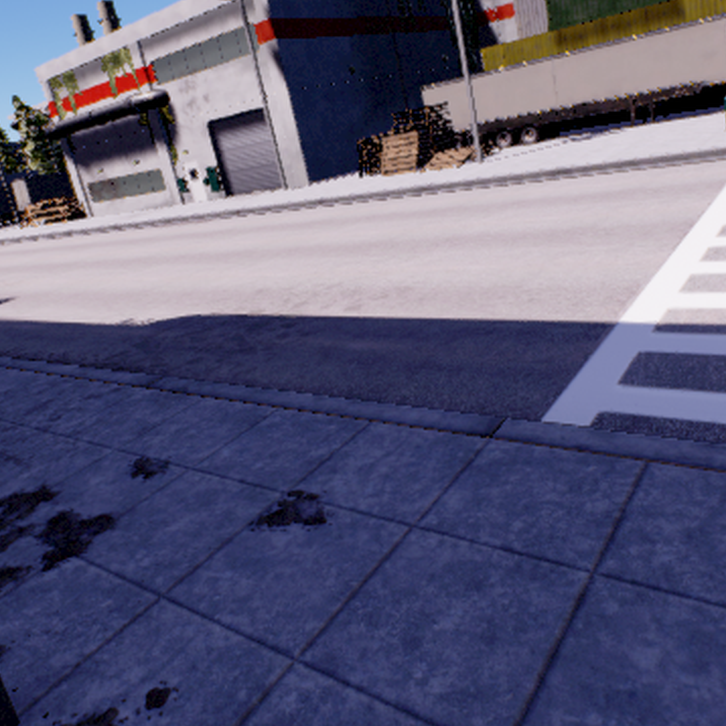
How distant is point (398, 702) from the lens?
3429mm

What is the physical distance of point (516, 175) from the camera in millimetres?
20618

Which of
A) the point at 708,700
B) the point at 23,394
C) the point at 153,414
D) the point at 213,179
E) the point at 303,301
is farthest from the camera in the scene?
the point at 213,179

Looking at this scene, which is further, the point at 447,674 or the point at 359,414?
the point at 359,414

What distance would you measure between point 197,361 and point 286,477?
4892 millimetres

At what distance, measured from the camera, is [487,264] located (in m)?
11.9

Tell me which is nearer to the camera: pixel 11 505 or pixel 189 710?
pixel 189 710

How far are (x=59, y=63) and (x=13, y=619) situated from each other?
4715 centimetres

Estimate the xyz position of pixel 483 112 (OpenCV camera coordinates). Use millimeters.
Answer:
(6476, -13559, 33592)

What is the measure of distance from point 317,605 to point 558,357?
4.39 metres

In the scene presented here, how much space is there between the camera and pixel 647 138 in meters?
22.2

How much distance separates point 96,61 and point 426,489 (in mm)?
44467

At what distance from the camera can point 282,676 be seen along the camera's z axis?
3738mm

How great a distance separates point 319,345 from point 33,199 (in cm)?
5629

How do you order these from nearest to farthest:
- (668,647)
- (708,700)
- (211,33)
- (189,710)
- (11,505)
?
(708,700)
(668,647)
(189,710)
(11,505)
(211,33)

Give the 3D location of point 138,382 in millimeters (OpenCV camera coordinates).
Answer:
(-3033, 213, 8836)

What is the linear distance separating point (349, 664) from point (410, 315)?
680 centimetres

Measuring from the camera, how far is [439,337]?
29.1 feet

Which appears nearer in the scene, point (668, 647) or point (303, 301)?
point (668, 647)

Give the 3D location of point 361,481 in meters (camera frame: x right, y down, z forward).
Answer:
(-0.01, 0.92, 5.38)

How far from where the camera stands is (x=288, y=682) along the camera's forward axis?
369 centimetres

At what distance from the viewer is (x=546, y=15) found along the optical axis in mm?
35977

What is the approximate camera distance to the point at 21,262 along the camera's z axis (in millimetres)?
29408
